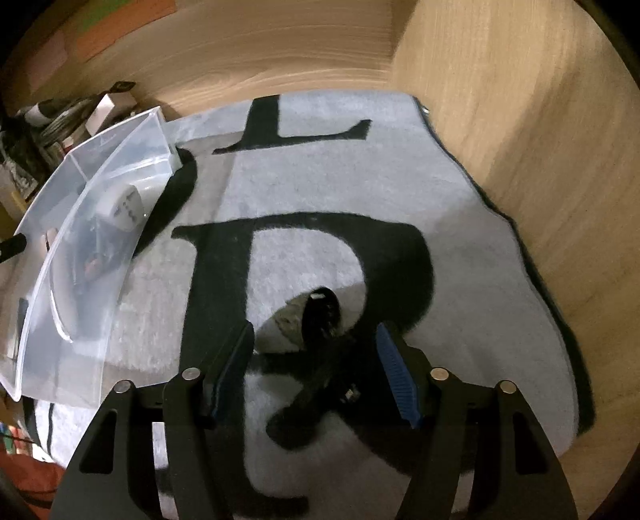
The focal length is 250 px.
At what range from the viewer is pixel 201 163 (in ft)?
0.73

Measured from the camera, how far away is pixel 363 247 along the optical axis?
0.500 ft

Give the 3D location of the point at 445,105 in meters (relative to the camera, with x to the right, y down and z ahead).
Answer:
(0.134, -0.162, 0.185)

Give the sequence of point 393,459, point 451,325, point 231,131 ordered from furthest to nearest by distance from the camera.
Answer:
1. point 231,131
2. point 451,325
3. point 393,459

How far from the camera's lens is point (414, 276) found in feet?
0.45

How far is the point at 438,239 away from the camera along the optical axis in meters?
0.15

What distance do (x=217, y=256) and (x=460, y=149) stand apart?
0.23m

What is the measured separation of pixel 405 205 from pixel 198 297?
15.6 cm

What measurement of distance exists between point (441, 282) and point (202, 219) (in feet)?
0.57

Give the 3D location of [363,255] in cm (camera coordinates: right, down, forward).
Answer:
(3.1, -0.6, 14.9)

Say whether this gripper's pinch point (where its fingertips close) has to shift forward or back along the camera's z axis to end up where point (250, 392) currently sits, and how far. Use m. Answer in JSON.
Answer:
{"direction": "back", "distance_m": 0.018}

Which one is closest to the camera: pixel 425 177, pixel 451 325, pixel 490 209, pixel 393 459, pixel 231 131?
pixel 393 459

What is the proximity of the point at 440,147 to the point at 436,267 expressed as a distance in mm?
148

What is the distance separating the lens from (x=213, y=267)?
0.15 m

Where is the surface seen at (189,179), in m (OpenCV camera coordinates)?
(-0.121, -0.084, 0.209)

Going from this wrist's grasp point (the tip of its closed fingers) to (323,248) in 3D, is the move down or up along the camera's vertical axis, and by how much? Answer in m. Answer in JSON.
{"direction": "up", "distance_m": 0.047}

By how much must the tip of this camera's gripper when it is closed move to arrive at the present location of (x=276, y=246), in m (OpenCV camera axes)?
(-0.025, -0.049, 0.029)

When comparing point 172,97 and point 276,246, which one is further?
point 172,97

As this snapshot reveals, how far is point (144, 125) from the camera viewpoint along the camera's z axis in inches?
6.11

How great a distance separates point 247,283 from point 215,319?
0.03 meters

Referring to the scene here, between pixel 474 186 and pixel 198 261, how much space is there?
22.4 cm

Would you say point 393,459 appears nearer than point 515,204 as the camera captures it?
Yes

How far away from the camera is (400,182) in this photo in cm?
18.3

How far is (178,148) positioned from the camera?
0.25m

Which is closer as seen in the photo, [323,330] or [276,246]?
[323,330]

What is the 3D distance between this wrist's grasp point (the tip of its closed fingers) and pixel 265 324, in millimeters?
28

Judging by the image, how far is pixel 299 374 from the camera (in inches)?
4.53
